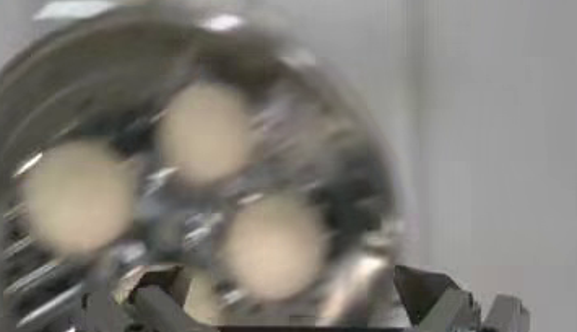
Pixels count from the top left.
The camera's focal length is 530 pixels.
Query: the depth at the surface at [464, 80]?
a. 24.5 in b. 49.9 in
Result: a.
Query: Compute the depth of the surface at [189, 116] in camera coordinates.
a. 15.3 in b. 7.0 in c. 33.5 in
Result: a.
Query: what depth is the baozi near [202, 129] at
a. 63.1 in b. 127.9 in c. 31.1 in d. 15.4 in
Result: d.
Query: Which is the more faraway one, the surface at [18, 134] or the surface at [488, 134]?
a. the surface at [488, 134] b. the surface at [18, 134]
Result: a.
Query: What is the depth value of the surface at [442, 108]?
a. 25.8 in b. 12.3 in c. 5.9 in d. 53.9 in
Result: a.
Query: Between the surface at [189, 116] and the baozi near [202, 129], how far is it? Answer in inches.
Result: 0.5 in
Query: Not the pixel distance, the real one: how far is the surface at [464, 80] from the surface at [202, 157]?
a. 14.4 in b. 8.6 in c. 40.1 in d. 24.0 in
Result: a.
